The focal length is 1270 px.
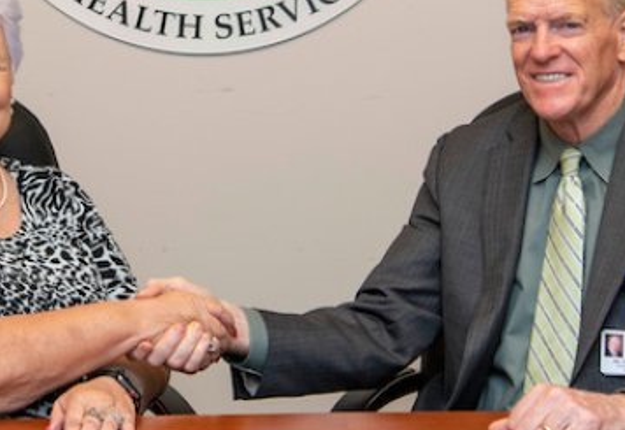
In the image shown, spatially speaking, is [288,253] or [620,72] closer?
[620,72]

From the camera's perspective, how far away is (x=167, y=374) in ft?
8.15

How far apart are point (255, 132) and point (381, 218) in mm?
420

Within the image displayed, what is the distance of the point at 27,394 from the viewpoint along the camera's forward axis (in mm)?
2168

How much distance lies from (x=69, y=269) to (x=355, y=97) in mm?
1181

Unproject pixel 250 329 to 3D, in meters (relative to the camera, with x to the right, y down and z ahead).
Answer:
(-0.12, 0.22, 2.44)

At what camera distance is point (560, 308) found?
2391 millimetres

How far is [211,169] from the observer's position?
3435 mm

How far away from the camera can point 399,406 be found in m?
3.57

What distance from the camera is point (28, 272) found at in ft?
7.83

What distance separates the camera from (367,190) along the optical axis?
346 centimetres

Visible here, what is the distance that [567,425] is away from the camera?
188 cm

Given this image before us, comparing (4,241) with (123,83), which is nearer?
(4,241)

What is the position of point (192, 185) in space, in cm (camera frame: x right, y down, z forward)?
(-33, -8, 345)

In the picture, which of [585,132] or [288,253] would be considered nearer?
[585,132]

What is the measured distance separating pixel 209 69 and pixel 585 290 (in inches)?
53.8

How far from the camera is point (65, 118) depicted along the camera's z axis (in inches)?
134

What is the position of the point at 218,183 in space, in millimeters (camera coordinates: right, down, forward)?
(-255, -86, 3447)

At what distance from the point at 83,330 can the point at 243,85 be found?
52.2 inches

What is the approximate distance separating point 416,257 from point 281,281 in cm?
94

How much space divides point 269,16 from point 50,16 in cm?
58
